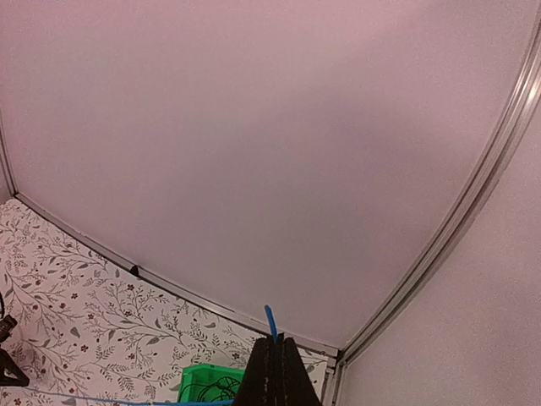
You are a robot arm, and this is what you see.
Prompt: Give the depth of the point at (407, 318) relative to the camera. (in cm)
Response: 44.2 cm

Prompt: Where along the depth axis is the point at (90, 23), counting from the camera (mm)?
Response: 388 mm

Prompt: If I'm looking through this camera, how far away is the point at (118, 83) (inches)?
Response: 17.3 in

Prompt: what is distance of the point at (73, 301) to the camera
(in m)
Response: 0.537 m

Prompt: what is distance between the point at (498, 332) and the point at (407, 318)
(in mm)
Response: 239 mm

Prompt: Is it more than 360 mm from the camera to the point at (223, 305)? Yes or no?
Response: yes

